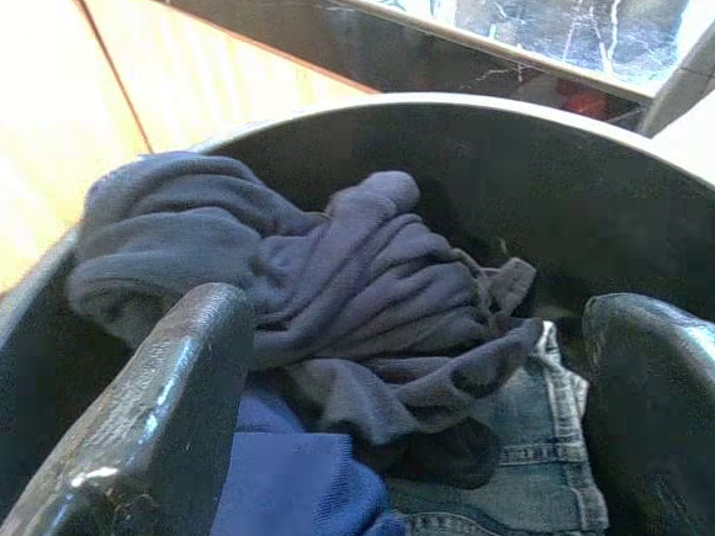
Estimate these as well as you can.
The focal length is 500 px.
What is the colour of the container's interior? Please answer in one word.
Black

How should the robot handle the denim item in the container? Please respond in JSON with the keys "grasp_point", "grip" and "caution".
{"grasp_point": "an exposed fold or edge of the denim", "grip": "a firm pinch on the fabric", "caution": "lift slowly, as other fabric lies on top of it"}

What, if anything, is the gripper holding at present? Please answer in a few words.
Nothing; the gripper is open.

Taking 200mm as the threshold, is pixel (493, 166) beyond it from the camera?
yep

